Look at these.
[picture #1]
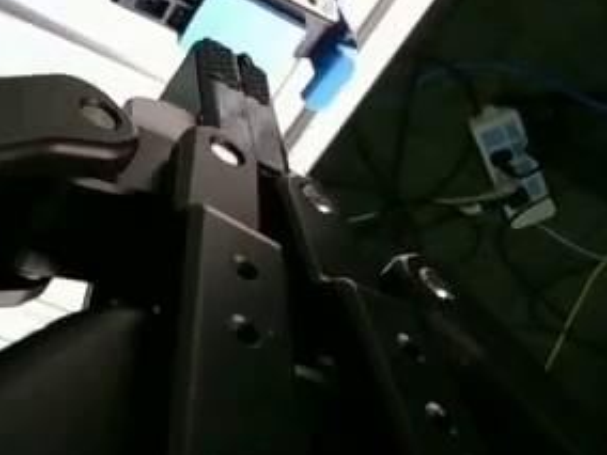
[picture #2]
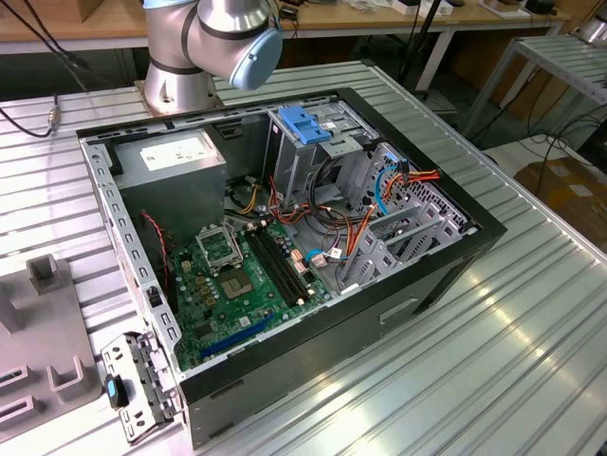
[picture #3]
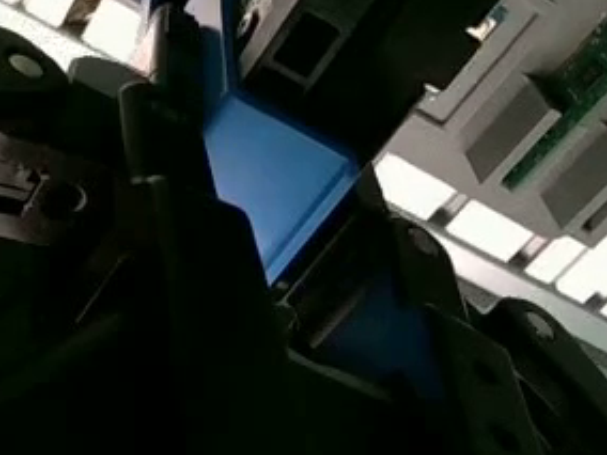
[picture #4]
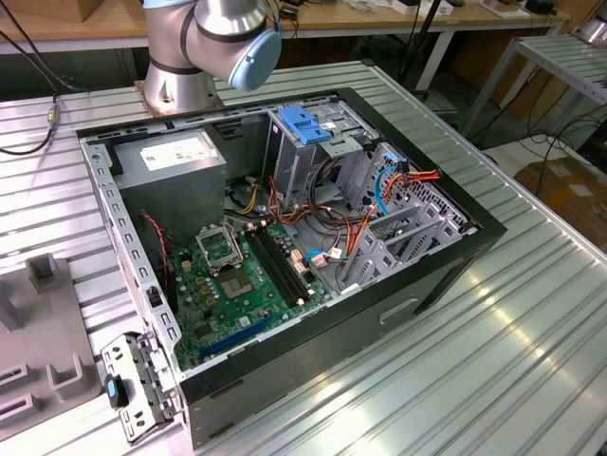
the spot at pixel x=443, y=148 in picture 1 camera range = 1.4 meters
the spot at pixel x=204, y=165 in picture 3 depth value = 0.1 meters
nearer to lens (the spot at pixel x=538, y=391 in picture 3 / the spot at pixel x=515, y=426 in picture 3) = the spot at pixel x=515, y=426 in picture 3
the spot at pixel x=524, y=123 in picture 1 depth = 1.4 meters
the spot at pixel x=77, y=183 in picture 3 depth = 0.1 meters
